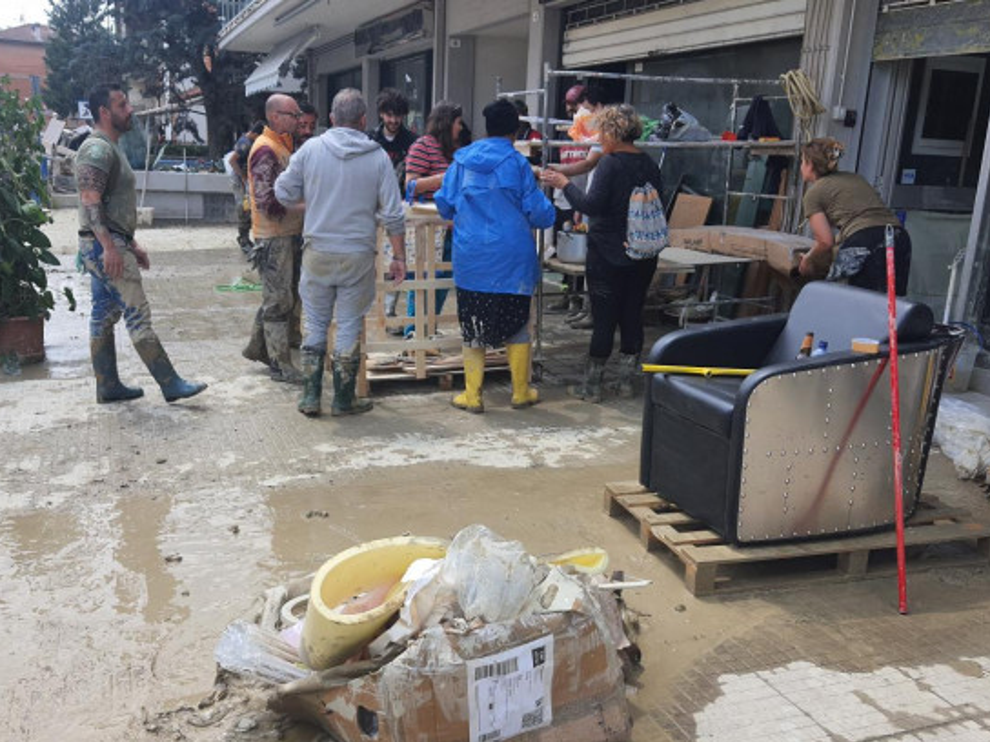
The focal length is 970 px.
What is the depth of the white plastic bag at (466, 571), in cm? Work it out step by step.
Endpoints: (414, 582), (540, 582)
Real size ≈ 31.7 cm
Size in the image = 540 − 414 = 126 px
Distance = focal length × real size / size in the image = 970 × 31.7 / 126 = 244.0 cm
